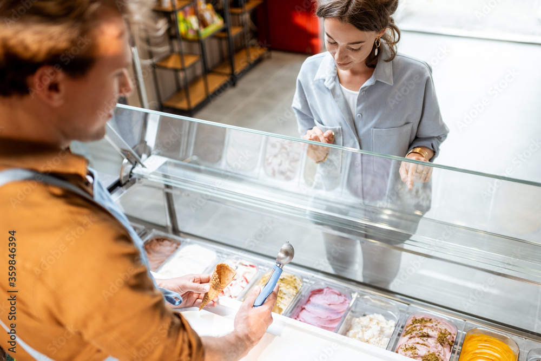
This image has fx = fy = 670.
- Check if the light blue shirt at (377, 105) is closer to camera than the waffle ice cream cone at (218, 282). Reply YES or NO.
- NO
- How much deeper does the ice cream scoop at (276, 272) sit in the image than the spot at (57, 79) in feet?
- 1.5 feet
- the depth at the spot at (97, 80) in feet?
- 4.0 feet
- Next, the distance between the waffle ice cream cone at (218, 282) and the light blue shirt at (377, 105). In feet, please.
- 2.4 feet
